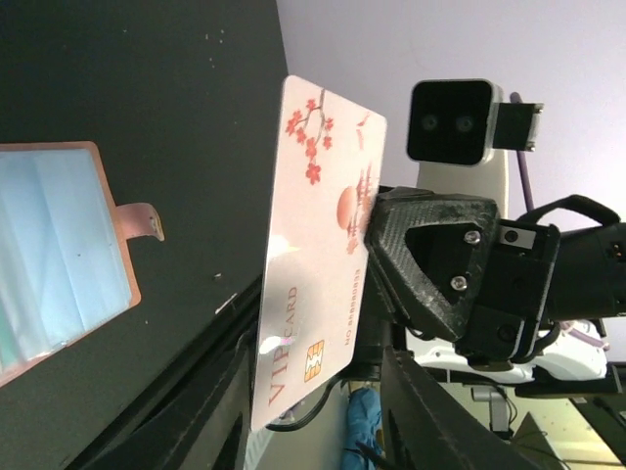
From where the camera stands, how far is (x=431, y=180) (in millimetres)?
214

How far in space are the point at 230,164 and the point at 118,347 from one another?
8.62 inches

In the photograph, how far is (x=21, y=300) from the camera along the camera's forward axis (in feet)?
0.576

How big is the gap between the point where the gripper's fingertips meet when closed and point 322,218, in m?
0.039

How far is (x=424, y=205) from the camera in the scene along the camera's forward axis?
0.138 metres

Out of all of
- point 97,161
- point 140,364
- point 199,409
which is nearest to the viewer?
point 199,409

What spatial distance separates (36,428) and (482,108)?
10.51 inches

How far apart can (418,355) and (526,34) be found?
1.665 feet

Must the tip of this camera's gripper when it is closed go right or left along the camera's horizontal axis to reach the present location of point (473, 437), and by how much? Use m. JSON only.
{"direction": "right", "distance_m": 0.023}

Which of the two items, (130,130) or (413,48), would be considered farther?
(413,48)

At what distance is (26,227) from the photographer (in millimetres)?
180

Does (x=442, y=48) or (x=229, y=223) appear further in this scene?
(x=442, y=48)

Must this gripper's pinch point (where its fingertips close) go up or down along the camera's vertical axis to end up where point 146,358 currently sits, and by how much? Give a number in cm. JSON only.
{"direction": "down", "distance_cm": 4.9}

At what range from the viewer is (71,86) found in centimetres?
21.9

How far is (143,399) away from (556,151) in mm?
655

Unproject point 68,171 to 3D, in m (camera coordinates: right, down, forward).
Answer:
(-0.130, -0.035, 0.202)

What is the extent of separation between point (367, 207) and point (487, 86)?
111 millimetres

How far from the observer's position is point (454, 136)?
0.197 m

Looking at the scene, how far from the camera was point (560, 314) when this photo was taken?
23.4 centimetres

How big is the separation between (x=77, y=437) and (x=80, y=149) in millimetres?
158

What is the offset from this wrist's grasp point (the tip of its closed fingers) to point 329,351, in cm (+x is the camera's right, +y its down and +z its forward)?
(0.4, 0.3, 2.7)

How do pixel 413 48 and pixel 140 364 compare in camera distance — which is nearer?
pixel 140 364

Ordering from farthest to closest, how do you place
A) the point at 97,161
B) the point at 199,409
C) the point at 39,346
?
the point at 97,161 > the point at 39,346 > the point at 199,409

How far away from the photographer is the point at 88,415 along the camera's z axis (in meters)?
0.212

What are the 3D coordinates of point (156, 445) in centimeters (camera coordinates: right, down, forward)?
(-2.2, 2.9, 5.4)

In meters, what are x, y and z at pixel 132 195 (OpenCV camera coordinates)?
(-0.122, -0.029, 0.258)

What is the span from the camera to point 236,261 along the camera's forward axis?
1.299ft
